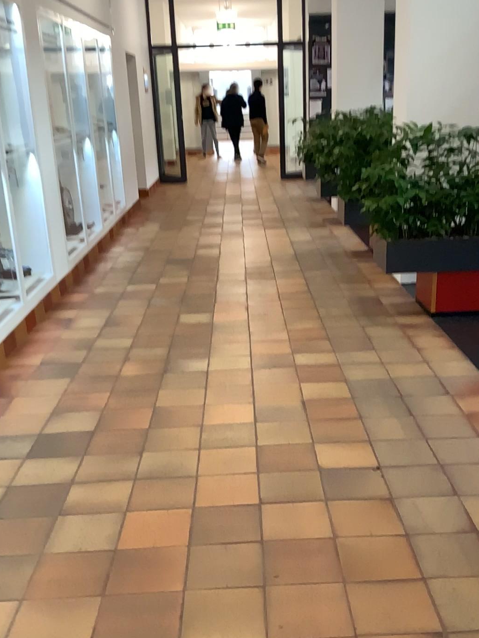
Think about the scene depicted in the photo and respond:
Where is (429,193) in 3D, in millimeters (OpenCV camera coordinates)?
(1278, -849, 4960)

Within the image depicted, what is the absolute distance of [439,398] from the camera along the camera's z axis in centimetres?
369

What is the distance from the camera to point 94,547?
256 centimetres

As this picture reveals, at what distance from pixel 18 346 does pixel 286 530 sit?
272 centimetres

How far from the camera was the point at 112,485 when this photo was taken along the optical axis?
117 inches

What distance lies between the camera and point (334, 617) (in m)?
2.14

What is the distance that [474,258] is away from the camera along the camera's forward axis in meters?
4.84

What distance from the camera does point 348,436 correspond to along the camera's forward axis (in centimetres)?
331

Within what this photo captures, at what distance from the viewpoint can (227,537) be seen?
8.46 ft

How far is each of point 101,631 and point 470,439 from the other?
72.2 inches

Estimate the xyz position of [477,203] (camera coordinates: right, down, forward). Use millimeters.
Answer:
(1564, -758, 4816)

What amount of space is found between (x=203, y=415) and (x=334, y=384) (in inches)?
30.4

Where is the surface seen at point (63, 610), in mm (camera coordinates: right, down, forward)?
(-538, 892, 2240)

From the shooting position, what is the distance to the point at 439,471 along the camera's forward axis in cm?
296

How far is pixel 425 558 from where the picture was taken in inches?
94.5
